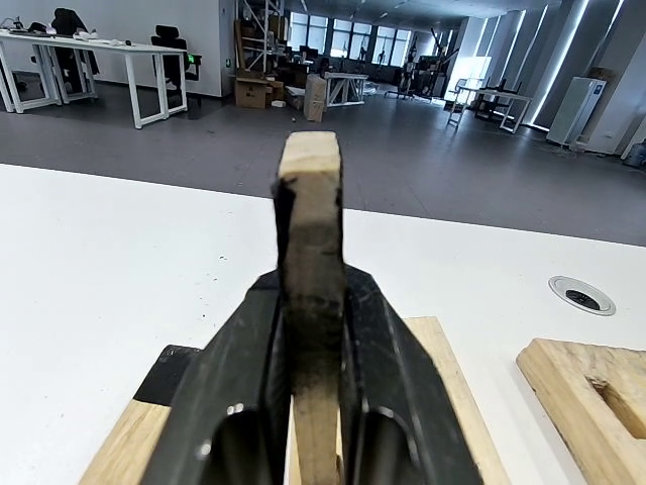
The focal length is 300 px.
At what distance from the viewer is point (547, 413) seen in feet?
0.619

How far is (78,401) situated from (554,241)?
502mm

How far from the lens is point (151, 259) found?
0.861 feet

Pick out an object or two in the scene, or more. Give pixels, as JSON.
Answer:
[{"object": "crossbar", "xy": [310, 192]}]

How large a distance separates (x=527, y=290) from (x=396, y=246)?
0.134 meters

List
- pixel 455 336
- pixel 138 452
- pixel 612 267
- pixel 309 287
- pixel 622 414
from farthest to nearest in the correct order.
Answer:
pixel 612 267 → pixel 455 336 → pixel 622 414 → pixel 138 452 → pixel 309 287

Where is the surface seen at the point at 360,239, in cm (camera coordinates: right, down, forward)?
(4.0, -2.2, 33.8)

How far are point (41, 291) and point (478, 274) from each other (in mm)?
372

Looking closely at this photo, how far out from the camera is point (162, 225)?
30.7cm

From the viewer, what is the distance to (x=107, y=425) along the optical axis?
149mm

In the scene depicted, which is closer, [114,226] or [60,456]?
[60,456]

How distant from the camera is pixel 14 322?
190mm

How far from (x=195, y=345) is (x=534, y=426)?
0.214m

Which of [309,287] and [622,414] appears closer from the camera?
[309,287]

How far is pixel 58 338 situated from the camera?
0.186 metres

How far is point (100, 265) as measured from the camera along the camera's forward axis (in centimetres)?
24.7

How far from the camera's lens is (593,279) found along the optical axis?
337mm

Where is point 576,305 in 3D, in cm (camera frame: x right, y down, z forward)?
(24.1, 4.4, 29.2)
